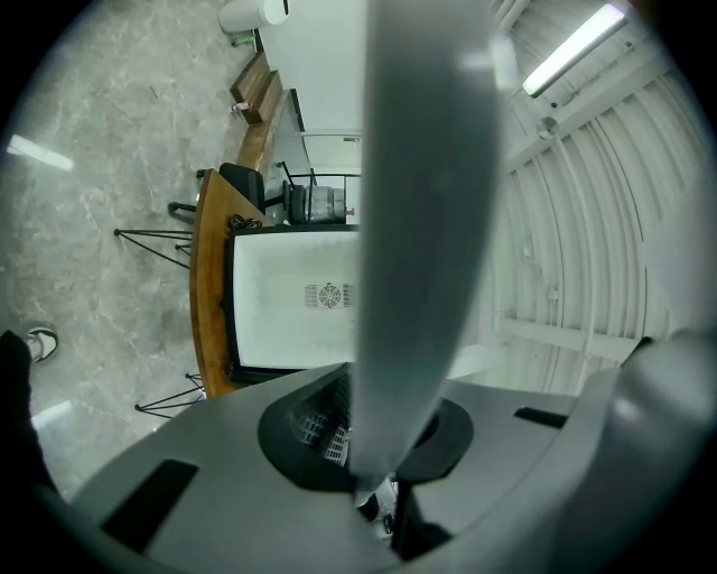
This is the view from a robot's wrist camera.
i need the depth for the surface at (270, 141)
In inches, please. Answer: About 55.2 in.
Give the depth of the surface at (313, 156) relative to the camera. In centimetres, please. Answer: About 299.0 cm.
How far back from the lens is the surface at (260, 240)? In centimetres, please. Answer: About 43.9 cm.
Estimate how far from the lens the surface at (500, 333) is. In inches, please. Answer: About 61.2 in.
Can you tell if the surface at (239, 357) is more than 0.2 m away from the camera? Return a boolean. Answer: True
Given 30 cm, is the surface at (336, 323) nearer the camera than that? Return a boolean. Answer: False
